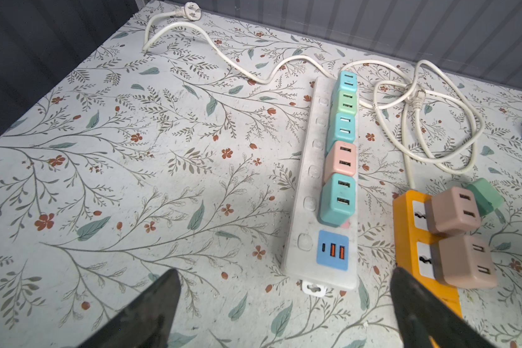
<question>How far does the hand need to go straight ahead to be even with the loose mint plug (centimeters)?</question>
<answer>17.7 cm</answer>
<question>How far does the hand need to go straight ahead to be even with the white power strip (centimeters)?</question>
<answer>17.1 cm</answer>
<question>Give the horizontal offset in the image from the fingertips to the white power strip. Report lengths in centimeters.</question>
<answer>right 3.2 cm</answer>
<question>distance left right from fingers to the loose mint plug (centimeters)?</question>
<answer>right 27.7 cm</answer>
